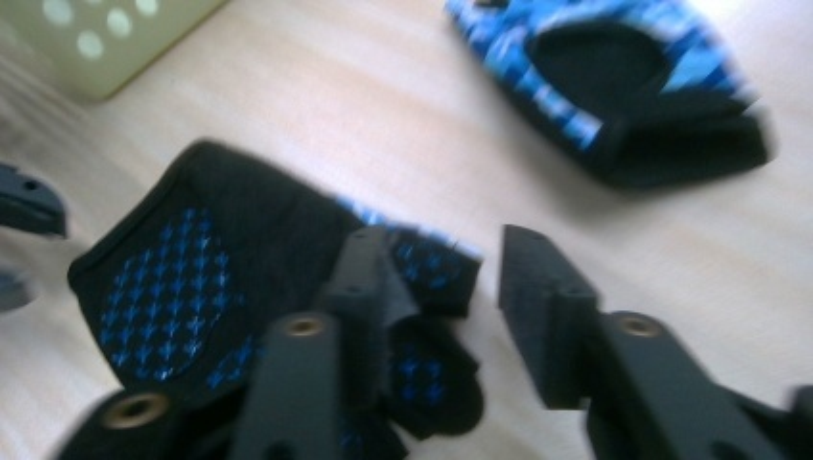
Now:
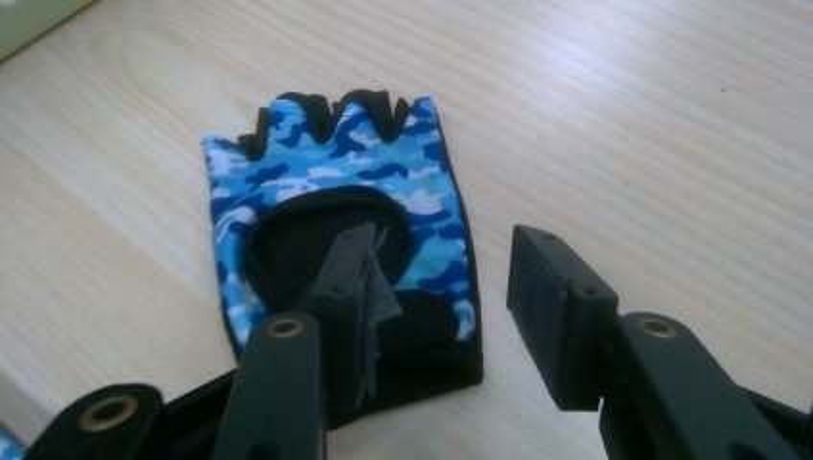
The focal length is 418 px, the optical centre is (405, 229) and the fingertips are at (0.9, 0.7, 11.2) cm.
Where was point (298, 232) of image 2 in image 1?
[564, 52]
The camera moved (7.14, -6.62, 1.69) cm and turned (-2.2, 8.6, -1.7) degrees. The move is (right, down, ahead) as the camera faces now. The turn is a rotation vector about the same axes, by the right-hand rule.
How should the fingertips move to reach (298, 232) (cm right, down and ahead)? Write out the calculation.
In image 1: (564, 52)
Lens distortion: small
Corrected for the turn = (564, 52) rotated by (2.2, -8.6, 1.7) degrees = (503, 45)
Shift in x = 503 − 298 = 205 px
Pixels from centre = 503 − 405 = 98 px
Depth = (focal length × move right − pixels from centre × move ahead) ÷ shift = (418 × 7.14 − 98 × 1.69) ÷ 205 = (2984.52 − 165.62) ÷ 205 = 2818.9 ÷ 205 = 13.8 cm
Right of the camera = (x − centre x) × depth ÷ focal length = (298 − 405) × 13.8 ÷ 418 = -3.5 cm
Down from the camera = (y − centre y) × depth ÷ focal length = (232 − 229) × 13.8 ÷ 418 = 0.1 cm
Offset = (right, down, depth) − fingertips = (-3.5, 0.1, 13.8) − (0.9, 0.7, 11.2) = (-4.4, -0.6, 2.6) cm
Between the fingers? no
